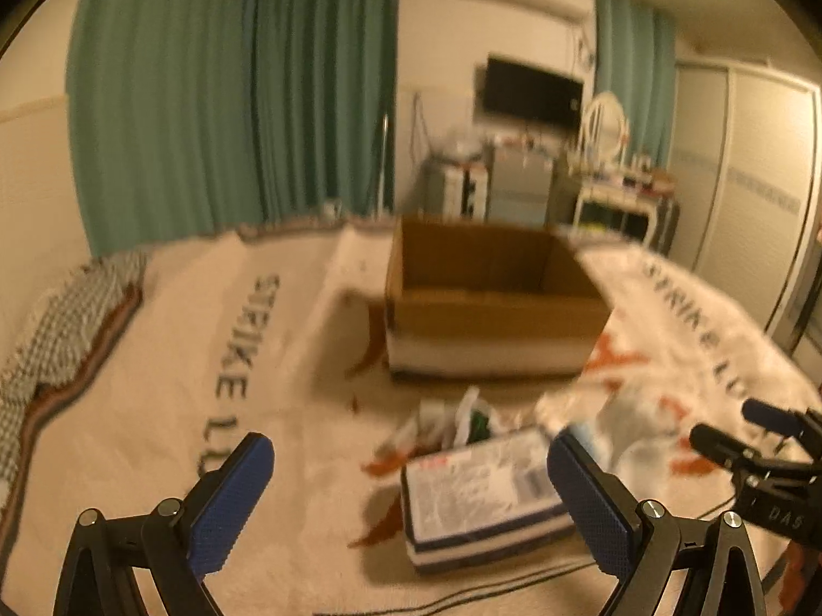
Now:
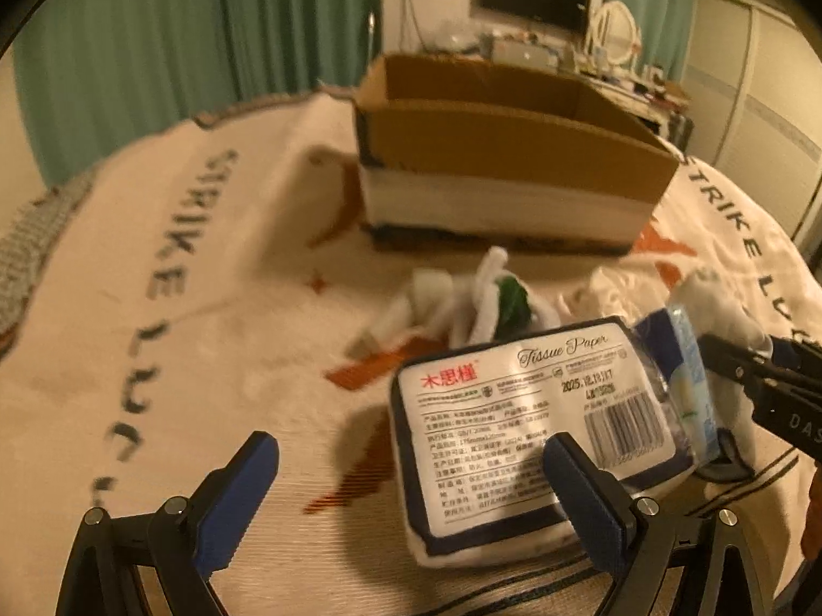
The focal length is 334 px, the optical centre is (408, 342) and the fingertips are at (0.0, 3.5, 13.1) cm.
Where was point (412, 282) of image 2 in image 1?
[419, 409]
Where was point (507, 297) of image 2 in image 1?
[475, 422]
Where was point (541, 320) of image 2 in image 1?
[495, 435]
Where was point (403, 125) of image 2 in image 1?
[417, 313]
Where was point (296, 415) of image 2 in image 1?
[340, 490]
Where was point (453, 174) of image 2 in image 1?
[447, 341]
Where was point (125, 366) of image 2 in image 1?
[200, 445]
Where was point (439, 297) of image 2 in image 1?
[435, 421]
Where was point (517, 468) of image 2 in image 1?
[478, 515]
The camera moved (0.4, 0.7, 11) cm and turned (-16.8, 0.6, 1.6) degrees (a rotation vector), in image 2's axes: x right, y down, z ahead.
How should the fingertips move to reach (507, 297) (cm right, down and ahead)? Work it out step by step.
Match in image 1: (475, 422)
Lens distortion: small
Corrected for the turn = (475, 422) rotated by (16.8, -0.6, -1.6) degrees = (471, 321)
Disparity in x = 471 − 507 = -36 px
Pixels from centre = 471 − 408 = 63 px
Depth = (focal length × move right − pixels from centre × move ahead) ÷ disparity = (334 × 0.4 − 63 × 11) ÷ (-36) = (133.6 − 693) ÷ (-36) = -559.4 ÷ (-36) = 15.5 cm
Right of the camera ≈ 4.8 cm
Down from the camera ≈ -2.2 cm
Offset = (right, down, depth) − fingertips = (4.8, -2.2, 15.5) − (0.0, 3.5, 13.1) = (4.8, -5.7, 2.4) cm
Is that point where the fingertips would close? no
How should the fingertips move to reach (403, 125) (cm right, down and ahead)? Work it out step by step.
Match in image 1: (417, 313)
Lens distortion: too large to triangulate
Depth ≈ 14.7 cm
Right of the camera ≈ -0.3 cm
Down from the camera ≈ -11.3 cm
Offset = (right, down, depth) − fingertips = (-0.3, -11.3, 14.7) − (0.0, 3.5, 13.1) = (-0.3, -14.8, 1.6) cm
Is that point where the fingertips would close? no
